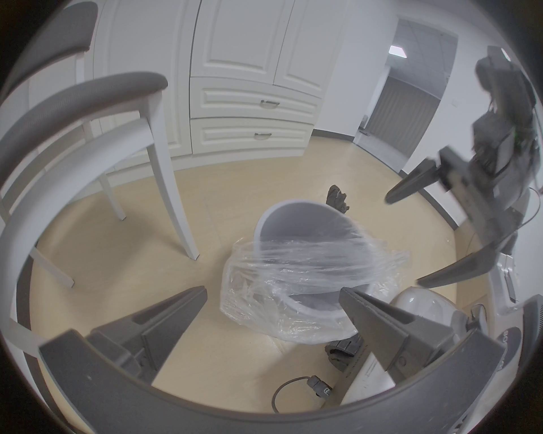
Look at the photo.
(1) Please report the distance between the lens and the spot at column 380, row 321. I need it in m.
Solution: 0.046m.
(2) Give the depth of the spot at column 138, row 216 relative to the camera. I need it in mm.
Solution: 452mm.
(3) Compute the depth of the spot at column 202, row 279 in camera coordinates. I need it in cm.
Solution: 37.4cm.
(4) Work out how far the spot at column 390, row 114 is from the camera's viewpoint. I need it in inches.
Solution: 146.6in.
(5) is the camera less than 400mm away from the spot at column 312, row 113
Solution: No.
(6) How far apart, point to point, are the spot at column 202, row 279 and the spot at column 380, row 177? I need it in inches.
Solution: 66.5in.
